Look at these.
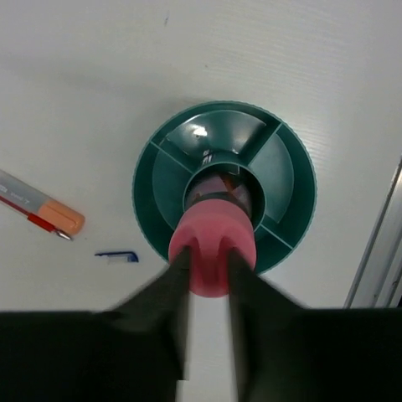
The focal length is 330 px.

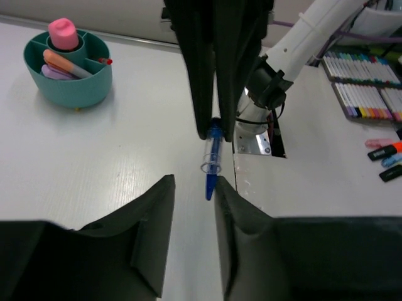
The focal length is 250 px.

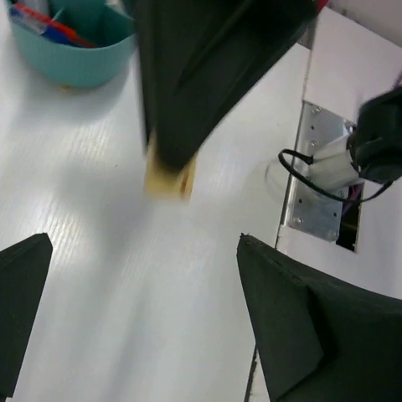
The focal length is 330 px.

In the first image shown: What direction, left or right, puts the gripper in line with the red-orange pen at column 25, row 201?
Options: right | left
left

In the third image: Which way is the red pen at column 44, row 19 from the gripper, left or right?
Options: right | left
left

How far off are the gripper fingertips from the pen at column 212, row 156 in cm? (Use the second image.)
2.5 cm

